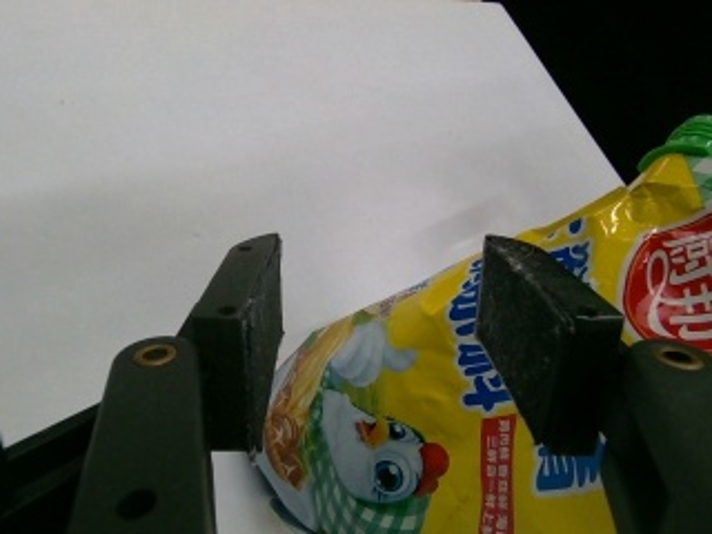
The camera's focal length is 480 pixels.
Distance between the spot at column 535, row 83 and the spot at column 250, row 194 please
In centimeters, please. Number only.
41.5
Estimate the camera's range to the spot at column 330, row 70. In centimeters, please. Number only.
35.7
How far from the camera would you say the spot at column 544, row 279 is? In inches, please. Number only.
3.4
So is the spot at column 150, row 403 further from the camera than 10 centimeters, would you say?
no
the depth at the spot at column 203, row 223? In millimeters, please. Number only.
247
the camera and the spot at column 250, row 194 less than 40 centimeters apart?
yes
